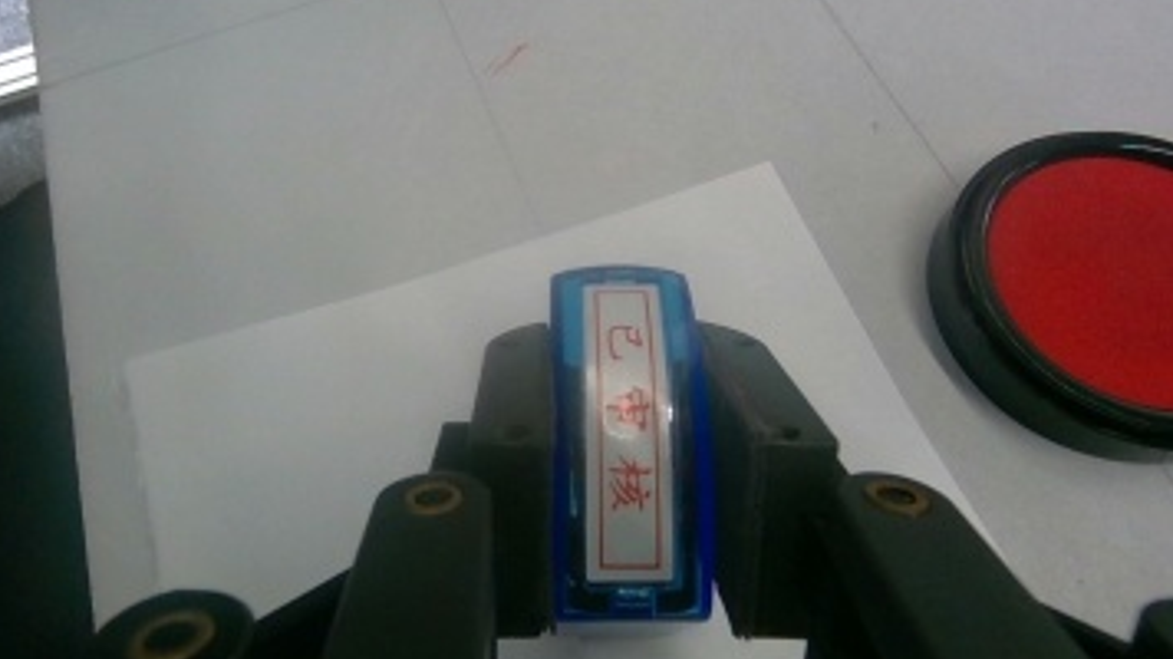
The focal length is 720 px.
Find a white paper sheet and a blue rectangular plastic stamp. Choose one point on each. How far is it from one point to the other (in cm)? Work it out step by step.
White paper sheet: at (291, 410), depth ≈ 14.9 cm
Blue rectangular plastic stamp: at (630, 548), depth ≈ 8.7 cm
Gap in the image plane ≈ 6.5 cm
Depth gap = 14.9 - 8.7 = 6.2 cm
Distance = √(gap in the image plane² + depth gap²) = √(6.5² + 6.2²) = 9.0 cm
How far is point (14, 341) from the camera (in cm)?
19.0
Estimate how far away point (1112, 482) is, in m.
0.135
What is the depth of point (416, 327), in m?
0.155
